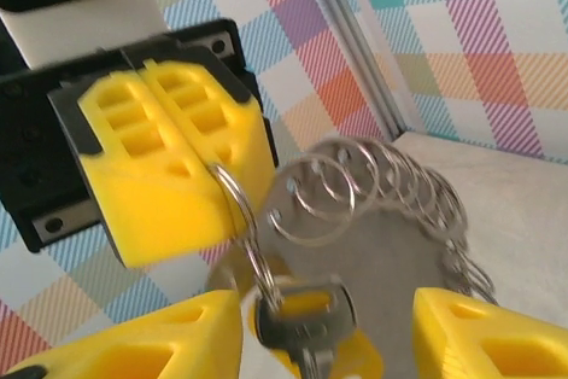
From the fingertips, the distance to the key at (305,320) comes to 0.6 inches.
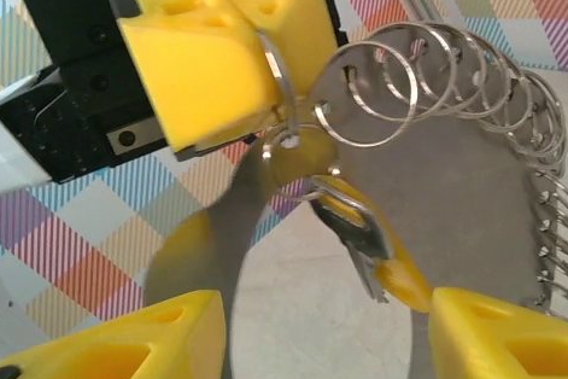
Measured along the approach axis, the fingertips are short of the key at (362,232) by 0.8 inches.
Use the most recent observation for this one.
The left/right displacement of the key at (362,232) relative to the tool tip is 0.3 inches right.
